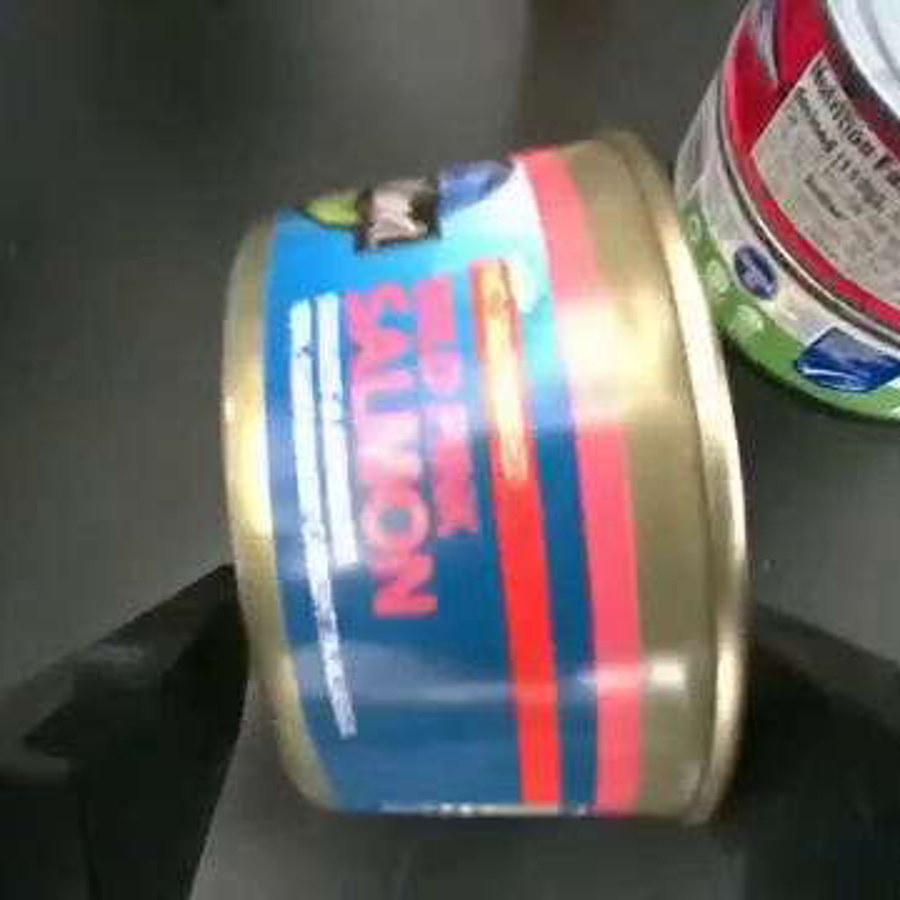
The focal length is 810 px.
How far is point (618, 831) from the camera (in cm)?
13.9
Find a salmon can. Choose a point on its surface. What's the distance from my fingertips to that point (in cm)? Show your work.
Where the fingertips would meet: at (440, 597), depth: about 11.0 cm
Salmon can: at (483, 466), depth: about 7.0 cm
Ahead = object depth - fingertip depth = 7.0 - 11.0 = -4.0 cm
Right of the fingertips: about 0.0 cm
Down from the fingertips: about -1.8 cm
Straight-line distance = sqrt(ahead^2 + right^2 + down^2) = sqrt((-4.0)^2 + 0.0^2 + (-1.8)^2) = 4.4 cm
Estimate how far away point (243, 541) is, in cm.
7.5
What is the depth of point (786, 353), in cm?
13.9
